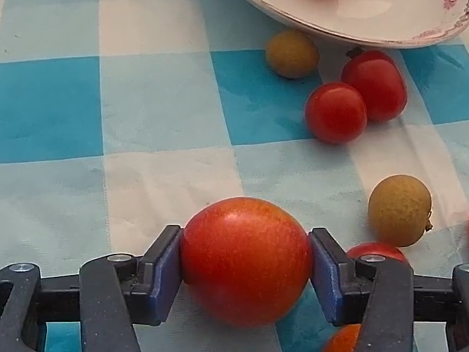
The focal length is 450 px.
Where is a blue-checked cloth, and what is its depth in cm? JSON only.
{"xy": [32, 73], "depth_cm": 19.7}
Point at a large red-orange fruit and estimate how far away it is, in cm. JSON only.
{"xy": [246, 253], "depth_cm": 12.6}
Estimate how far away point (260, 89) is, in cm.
21.9
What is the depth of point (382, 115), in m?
0.212
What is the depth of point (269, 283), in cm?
12.5
